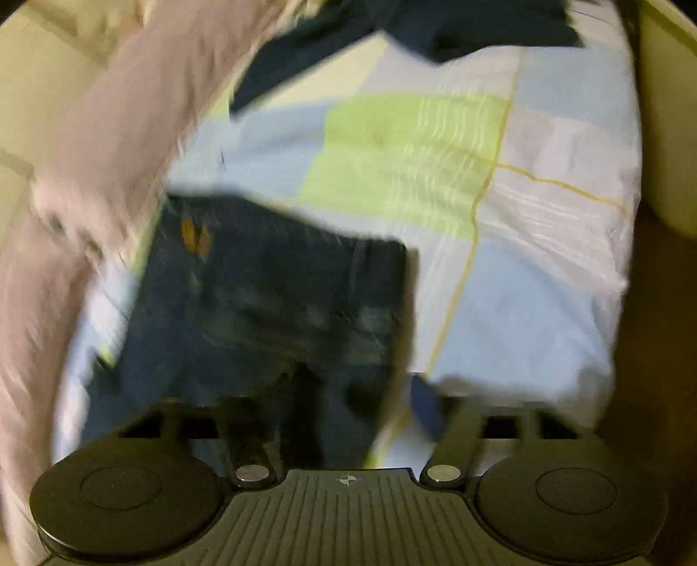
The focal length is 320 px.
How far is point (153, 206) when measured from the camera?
1.562ft

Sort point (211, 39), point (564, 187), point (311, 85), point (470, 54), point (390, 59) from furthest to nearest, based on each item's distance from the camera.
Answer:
point (211, 39), point (311, 85), point (390, 59), point (470, 54), point (564, 187)

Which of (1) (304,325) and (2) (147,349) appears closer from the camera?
(1) (304,325)

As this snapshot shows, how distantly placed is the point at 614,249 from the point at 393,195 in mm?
169

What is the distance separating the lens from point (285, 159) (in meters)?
0.341

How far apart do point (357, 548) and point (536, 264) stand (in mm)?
185

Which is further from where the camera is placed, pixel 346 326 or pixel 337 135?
pixel 337 135

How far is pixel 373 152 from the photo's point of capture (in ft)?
0.893

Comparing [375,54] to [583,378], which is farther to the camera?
[375,54]

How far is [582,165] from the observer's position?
17.3 cm

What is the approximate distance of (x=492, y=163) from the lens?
0.208 meters

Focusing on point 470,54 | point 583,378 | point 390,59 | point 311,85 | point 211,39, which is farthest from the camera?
point 211,39

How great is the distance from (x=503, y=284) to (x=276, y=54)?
1.628 ft

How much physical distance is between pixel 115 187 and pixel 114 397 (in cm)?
36.9

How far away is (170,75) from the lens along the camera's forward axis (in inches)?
18.50

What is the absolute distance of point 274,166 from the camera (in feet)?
1.142

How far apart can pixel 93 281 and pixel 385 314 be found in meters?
0.622

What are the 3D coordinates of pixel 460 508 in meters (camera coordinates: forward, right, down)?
(0.049, 0.020, 0.038)

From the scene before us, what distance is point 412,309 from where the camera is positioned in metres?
0.211

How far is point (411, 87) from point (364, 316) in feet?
0.805

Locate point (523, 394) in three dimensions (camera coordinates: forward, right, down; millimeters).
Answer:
(162, 98, 52)

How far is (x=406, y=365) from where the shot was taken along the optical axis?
203 mm

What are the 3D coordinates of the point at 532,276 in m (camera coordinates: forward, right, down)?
(0.175, 0.110, -0.016)
